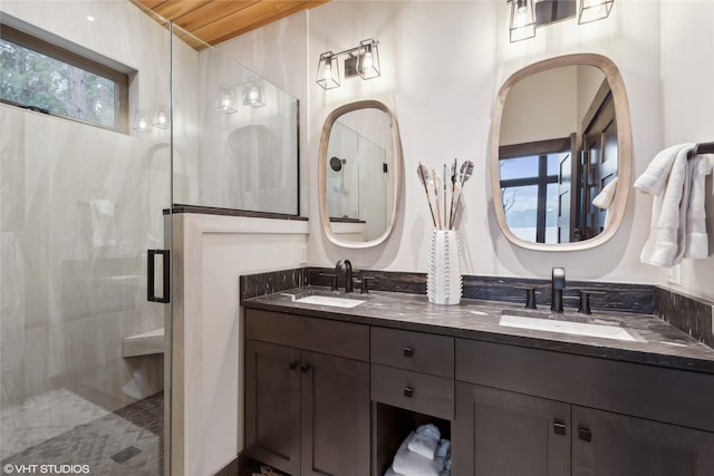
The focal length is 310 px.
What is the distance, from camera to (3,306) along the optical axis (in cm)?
143

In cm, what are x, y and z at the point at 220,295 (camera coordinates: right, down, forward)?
(-67, 28, 154)

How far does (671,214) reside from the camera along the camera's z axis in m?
0.98

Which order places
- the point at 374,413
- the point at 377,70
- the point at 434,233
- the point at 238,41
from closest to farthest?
the point at 374,413
the point at 434,233
the point at 377,70
the point at 238,41

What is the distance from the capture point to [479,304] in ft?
5.06

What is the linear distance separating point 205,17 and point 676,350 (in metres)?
3.07

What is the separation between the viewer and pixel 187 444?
1.38 meters

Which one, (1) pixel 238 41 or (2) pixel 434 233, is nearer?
(2) pixel 434 233

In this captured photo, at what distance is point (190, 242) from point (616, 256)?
6.17 ft

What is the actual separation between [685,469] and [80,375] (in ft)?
8.01

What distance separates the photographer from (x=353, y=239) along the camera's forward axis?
2010mm

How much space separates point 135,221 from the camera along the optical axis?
1731mm

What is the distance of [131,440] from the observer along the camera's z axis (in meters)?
1.54

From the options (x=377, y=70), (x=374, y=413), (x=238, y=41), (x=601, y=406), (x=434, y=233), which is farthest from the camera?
(x=238, y=41)

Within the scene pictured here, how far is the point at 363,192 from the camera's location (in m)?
1.98

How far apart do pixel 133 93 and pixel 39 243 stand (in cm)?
100

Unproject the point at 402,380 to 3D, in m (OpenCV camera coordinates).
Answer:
(0.18, 0.57, 1.25)

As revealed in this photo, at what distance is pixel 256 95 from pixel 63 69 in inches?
38.0

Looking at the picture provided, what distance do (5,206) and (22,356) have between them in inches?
27.6

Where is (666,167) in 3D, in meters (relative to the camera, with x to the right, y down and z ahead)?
(0.99, -0.22, 1.00)

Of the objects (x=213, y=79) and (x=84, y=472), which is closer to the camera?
(x=84, y=472)

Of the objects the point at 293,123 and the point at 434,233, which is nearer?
the point at 434,233

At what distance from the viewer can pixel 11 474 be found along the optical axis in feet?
4.48
